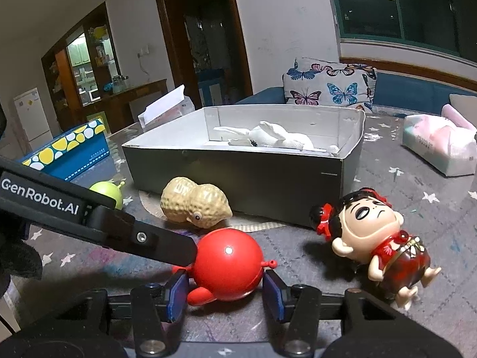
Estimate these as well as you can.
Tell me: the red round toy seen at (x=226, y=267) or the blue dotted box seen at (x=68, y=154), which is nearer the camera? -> That's the red round toy.
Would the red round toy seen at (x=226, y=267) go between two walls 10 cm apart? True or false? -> True
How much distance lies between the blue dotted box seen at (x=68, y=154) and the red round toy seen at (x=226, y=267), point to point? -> Around 489 mm, point to point.
